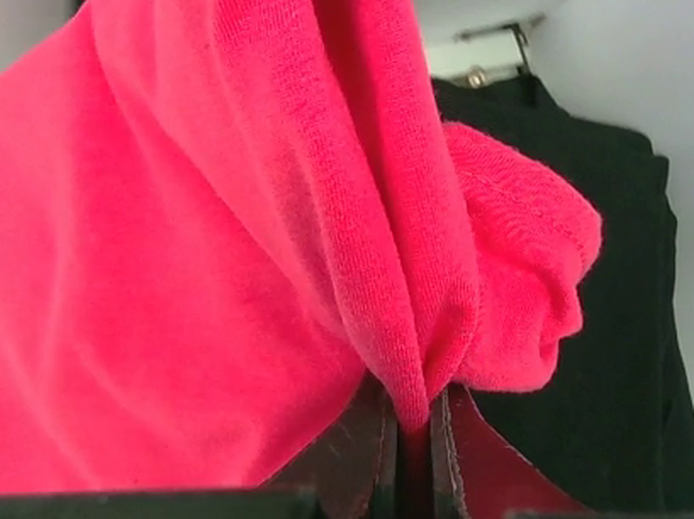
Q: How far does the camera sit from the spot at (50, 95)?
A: Somewhere near 17.9 cm.
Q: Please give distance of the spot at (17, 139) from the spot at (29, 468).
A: I'd say 8.7 cm.
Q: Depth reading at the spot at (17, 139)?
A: The depth is 18.5 cm.
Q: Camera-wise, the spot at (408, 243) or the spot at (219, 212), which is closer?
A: That would be the spot at (408, 243).
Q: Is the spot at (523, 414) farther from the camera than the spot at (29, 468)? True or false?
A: True
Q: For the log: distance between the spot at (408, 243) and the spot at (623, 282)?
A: I get 20.3 cm.
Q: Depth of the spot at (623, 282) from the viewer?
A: The camera is 28.3 cm from the spot at (623, 282).
